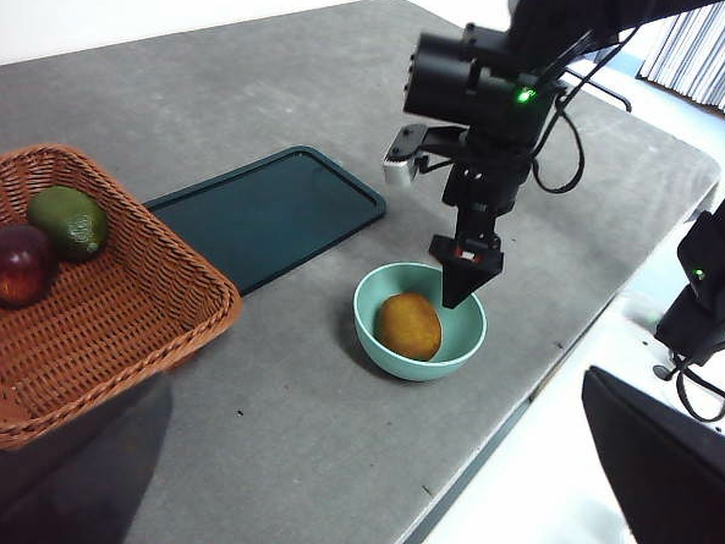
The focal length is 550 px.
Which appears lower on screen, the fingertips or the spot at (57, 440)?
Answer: the spot at (57, 440)
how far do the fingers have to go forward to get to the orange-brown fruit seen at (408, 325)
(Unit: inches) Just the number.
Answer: 12.9
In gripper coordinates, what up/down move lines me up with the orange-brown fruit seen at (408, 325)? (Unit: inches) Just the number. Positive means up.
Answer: -6.3
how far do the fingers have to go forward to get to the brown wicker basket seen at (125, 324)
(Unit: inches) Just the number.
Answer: 12.5
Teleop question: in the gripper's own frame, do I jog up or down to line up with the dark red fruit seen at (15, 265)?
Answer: down
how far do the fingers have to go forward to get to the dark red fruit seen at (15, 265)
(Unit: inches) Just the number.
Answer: 11.8
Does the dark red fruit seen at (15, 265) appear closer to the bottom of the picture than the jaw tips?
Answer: no
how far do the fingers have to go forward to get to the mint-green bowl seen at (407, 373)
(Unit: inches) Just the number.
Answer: 11.8
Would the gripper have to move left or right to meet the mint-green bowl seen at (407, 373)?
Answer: right
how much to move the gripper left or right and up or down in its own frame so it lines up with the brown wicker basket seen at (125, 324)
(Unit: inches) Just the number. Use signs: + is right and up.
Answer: -8.6, -6.0
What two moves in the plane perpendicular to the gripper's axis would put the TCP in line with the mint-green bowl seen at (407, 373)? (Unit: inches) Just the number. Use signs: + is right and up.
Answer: 0.9, -7.5
